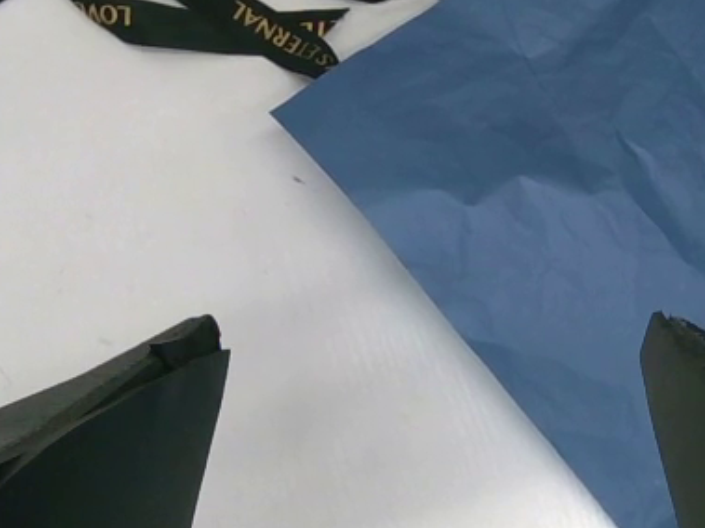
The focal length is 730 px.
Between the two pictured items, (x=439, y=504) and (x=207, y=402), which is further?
(x=439, y=504)

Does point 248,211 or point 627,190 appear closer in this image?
point 627,190

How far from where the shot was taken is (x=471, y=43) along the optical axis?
1.214 ft

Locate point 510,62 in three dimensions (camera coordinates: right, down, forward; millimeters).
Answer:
(81, -104, 366)

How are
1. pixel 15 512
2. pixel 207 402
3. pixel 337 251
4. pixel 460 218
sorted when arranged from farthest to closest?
pixel 337 251, pixel 460 218, pixel 207 402, pixel 15 512

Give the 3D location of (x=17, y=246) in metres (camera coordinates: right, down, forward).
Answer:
(-0.176, -0.010, 0.410)

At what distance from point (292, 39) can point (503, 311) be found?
0.600ft

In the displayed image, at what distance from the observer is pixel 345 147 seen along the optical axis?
0.351 m

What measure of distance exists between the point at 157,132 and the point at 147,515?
31.6 centimetres

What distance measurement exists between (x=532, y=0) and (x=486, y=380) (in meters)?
0.198

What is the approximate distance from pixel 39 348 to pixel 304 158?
170 millimetres

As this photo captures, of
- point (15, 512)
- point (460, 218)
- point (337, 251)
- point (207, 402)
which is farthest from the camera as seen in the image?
point (337, 251)

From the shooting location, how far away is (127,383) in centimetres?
10.9

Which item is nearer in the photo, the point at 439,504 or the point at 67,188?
the point at 439,504

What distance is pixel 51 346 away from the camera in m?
0.402

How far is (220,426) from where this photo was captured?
1.262ft

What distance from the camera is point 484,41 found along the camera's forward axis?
0.370 meters

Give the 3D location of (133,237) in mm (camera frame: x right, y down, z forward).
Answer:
(-114, -14, 400)

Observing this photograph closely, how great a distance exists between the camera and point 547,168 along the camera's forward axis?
1.165 feet

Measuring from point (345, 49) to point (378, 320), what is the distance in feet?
0.478

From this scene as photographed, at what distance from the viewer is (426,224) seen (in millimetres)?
347

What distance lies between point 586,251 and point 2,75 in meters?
0.328

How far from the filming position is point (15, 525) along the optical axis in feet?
0.267
